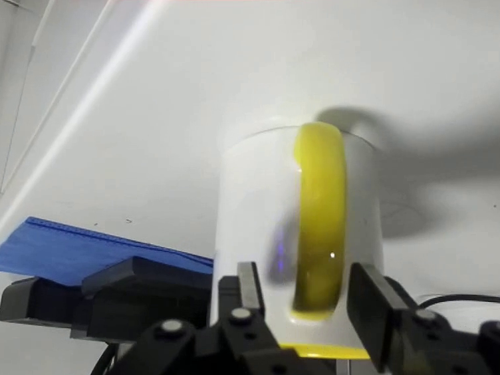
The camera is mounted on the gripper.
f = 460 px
| real length of the yellow handle (metres) | 0.08 |
| nearest to cam (the yellow handle|the blue mat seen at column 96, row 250) | yellow handle |
